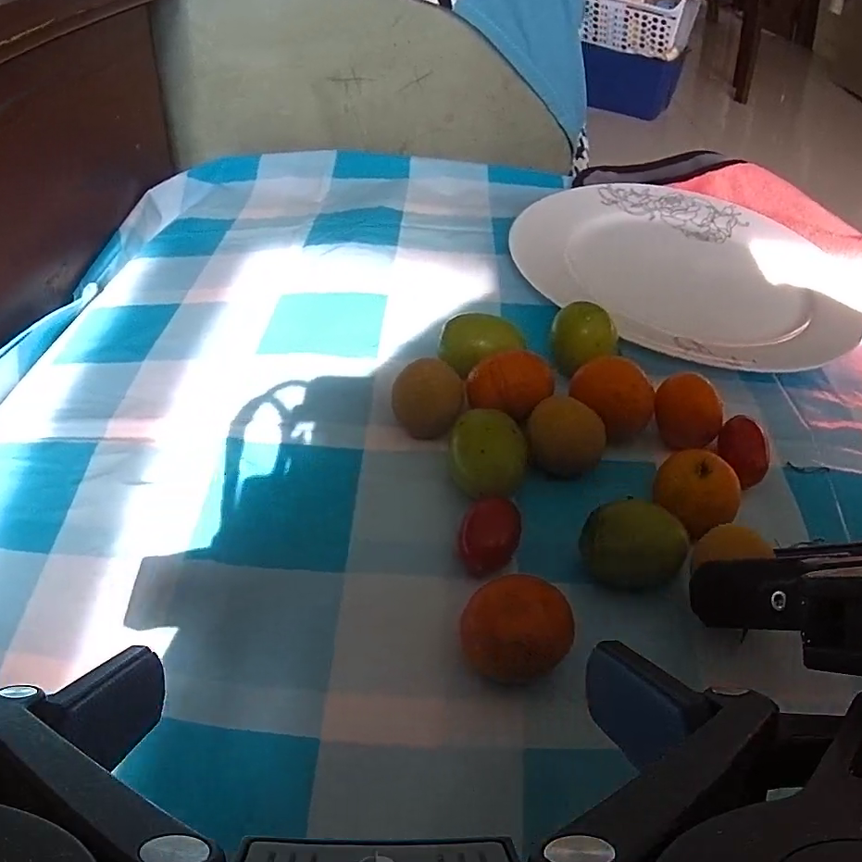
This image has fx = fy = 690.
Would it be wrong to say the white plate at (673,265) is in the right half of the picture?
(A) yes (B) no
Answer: (B) no
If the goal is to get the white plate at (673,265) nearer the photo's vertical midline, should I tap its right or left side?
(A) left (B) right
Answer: (B) right
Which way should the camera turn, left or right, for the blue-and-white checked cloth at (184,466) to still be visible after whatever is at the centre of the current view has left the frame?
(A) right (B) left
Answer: (B) left
